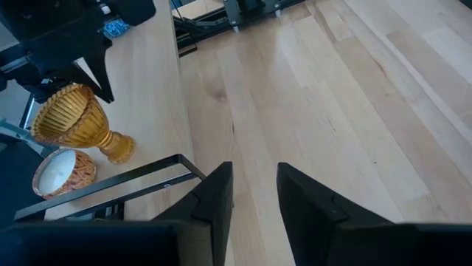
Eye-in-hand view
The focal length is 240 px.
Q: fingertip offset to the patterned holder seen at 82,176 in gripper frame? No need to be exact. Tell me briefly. I'd say 7 in to the left, 3 in down and 6 in forward.
